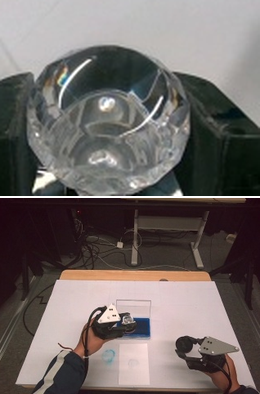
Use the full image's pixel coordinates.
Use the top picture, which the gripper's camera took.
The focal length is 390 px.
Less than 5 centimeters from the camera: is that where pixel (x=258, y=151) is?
no
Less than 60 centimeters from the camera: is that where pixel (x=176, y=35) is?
yes
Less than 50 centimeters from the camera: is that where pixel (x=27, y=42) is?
yes
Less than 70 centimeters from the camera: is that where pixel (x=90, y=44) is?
yes
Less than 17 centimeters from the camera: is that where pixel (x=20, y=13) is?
no
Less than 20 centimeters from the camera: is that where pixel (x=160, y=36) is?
no
